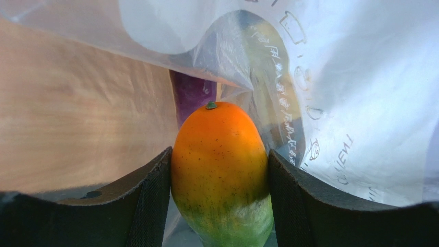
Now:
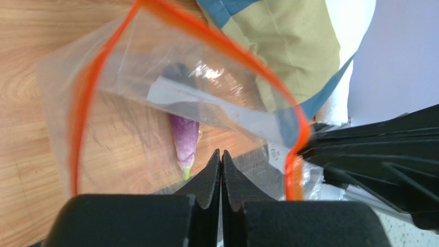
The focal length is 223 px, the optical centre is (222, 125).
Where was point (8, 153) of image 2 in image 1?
[13, 91]
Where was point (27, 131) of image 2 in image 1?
[38, 77]
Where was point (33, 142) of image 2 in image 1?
[40, 89]
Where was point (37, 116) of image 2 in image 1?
[53, 66]
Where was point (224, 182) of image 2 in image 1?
on the gripper
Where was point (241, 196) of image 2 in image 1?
on the gripper
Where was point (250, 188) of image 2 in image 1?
on the gripper
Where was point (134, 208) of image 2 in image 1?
on the gripper
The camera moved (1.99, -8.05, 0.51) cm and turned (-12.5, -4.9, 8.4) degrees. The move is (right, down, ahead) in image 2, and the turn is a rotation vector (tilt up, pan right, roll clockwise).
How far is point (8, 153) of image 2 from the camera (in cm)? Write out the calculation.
In image 1: (13, 91)
Lens distortion: small
Corrected for the turn = (13, 91) rotated by (12.5, 4.9, -8.4) degrees = (33, 73)
Disparity in y = 73 − 153 = -80 px
Pixels from centre = 73 − 125 = -52 px
Depth = (focal length × move down − pixels from centre × move ahead) ÷ disparity = (223 × (-8.05) − (-52) × 0.51) ÷ (-80) = (-1795.15 − (-26.52)) ÷ (-80) = -1768.63 ÷ (-80) = 22.1 cm
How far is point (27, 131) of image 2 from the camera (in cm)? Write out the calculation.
In image 1: (38, 77)
Lens distortion: small
Corrected for the turn = (38, 77) rotated by (12.5, 4.9, -8.4) degrees = (50, 55)
Disparity in y = 55 − 131 = -76 px
Pixels from centre = 55 − 125 = -70 px
Depth = (focal length × move down − pixels from centre × move ahead) ÷ disparity = (223 × (-8.05) − (-70) × 0.51) ÷ (-76) = (-1795.15 − (-35.7)) ÷ (-76) = -1759.45 ÷ (-76) = 23.2 cm
